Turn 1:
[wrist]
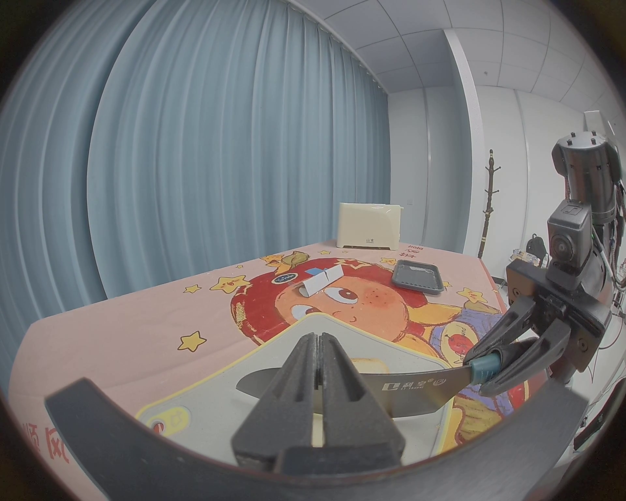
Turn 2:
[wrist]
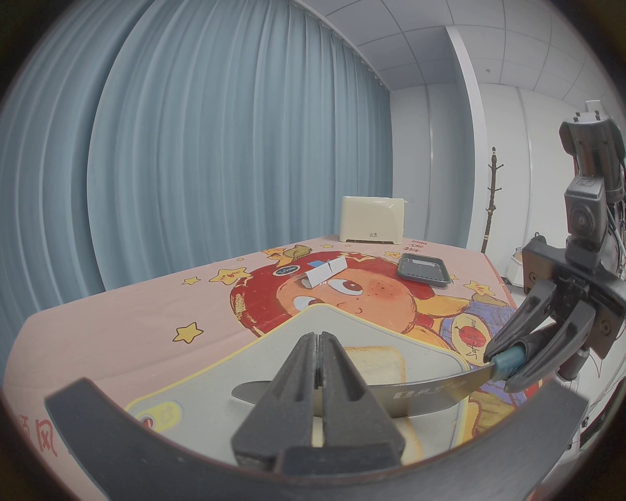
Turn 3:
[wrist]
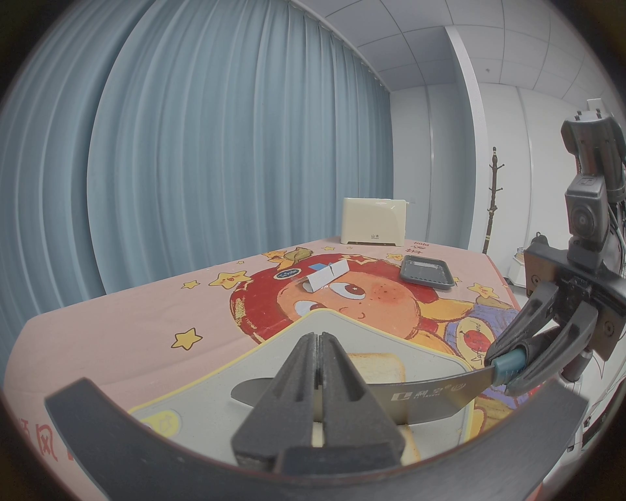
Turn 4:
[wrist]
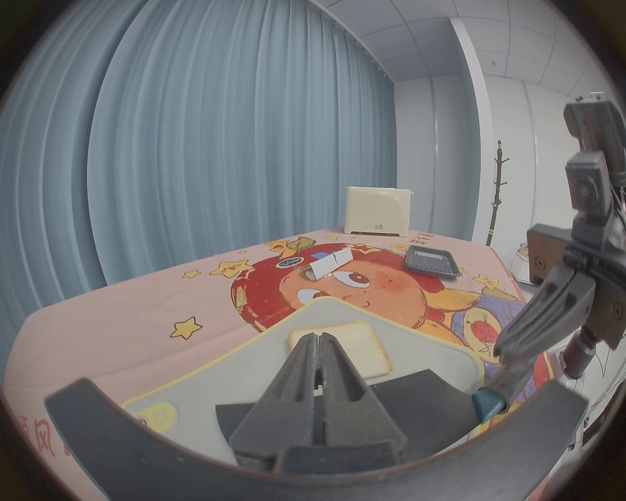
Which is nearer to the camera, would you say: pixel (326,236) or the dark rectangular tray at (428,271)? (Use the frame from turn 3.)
the dark rectangular tray at (428,271)
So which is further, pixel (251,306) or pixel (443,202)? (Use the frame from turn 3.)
pixel (443,202)
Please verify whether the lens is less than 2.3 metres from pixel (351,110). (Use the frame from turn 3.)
yes
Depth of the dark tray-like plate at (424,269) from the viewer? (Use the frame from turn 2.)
0.33 metres
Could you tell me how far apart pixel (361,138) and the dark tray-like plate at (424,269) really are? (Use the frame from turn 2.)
1.89 metres
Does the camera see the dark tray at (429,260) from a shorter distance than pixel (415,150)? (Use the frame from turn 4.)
yes
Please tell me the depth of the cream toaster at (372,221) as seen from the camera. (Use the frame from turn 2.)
0.55 metres
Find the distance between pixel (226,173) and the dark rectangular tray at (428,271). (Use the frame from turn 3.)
0.93 metres
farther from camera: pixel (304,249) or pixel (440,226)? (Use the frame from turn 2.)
pixel (440,226)
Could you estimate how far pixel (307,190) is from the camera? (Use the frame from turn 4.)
1.16 metres
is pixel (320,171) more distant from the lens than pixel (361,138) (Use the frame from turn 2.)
no
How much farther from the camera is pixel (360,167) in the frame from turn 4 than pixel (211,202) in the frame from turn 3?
0.87 metres
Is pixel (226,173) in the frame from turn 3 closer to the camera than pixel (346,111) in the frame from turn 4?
yes
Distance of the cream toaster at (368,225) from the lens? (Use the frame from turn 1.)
0.56 metres
